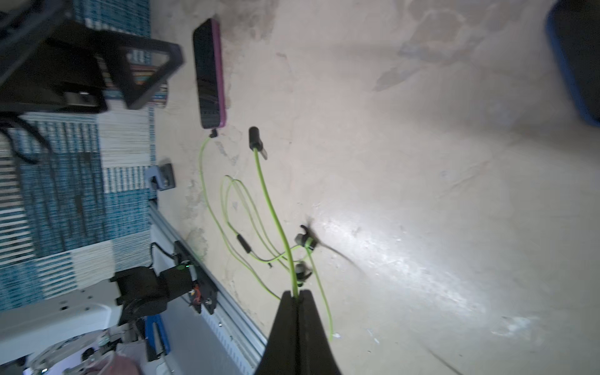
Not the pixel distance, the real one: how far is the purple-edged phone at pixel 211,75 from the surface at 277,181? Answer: approximately 8.1 in
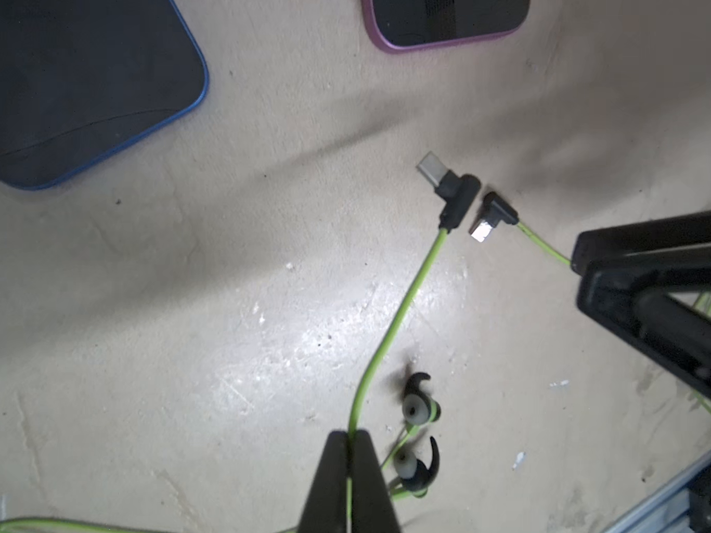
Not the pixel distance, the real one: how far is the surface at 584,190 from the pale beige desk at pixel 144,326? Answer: approximately 8.0 in
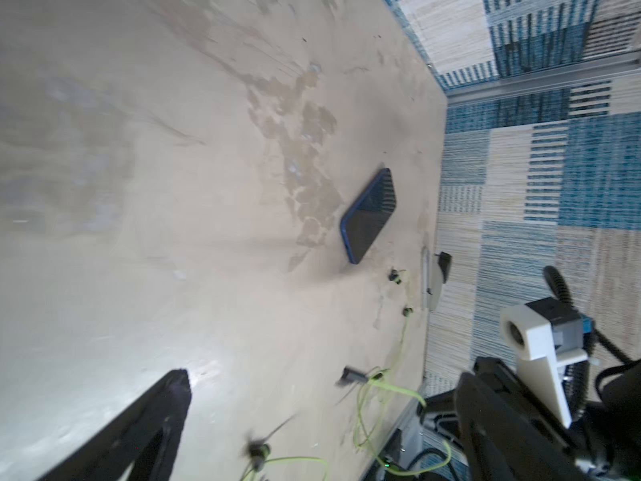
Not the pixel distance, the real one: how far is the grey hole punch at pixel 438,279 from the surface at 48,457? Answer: approximately 24.5 in
